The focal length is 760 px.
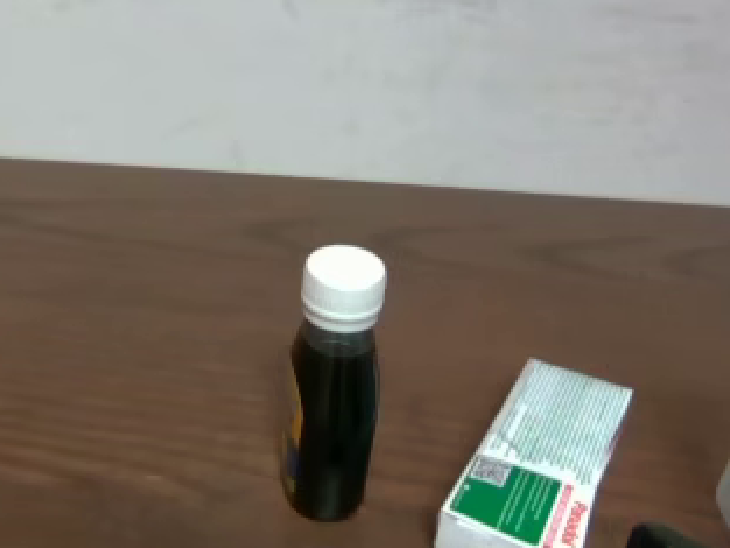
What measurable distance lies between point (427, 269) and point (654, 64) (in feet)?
0.766

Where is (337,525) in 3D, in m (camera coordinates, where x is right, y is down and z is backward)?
(-0.012, 0.104, -0.312)

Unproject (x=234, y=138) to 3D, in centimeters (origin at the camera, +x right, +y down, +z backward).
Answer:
(-10.5, -10.8, -59.9)

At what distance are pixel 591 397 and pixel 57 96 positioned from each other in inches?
17.68

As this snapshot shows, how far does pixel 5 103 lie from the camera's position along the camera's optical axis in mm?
574

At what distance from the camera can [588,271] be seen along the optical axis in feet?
1.741

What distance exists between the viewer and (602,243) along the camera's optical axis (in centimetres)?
57.2

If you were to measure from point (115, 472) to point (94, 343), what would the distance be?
9.9cm

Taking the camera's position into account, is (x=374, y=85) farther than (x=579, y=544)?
Yes

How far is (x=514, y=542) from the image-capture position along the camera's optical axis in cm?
28.6

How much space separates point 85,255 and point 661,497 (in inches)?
13.89

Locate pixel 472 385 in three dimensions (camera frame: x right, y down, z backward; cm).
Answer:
(5.4, 5.9, -40.7)

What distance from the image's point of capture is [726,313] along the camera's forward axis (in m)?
0.504

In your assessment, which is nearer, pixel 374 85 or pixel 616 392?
pixel 616 392

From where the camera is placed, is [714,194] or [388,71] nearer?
[388,71]

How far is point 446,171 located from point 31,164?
33.8 cm

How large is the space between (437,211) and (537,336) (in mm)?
166

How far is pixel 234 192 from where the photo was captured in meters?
0.581

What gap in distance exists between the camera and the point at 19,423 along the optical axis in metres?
0.336

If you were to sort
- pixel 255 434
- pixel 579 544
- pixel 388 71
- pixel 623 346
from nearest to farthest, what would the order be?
1. pixel 579 544
2. pixel 255 434
3. pixel 623 346
4. pixel 388 71

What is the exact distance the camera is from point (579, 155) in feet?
2.038

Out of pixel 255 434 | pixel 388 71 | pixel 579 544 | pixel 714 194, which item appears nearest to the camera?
pixel 579 544

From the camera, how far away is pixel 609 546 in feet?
1.066
